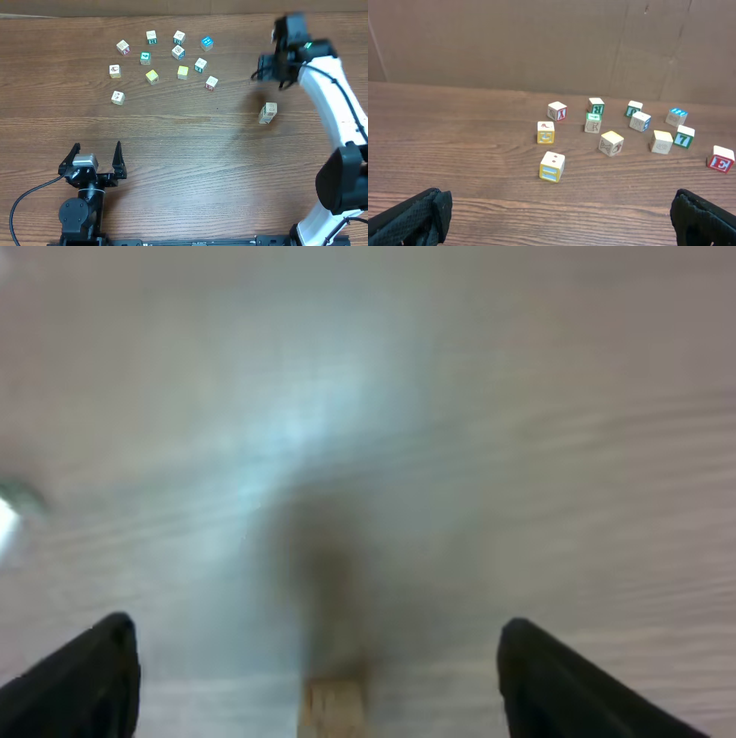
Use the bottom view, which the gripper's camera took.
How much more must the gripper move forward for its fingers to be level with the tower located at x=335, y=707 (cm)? 9.2 cm.
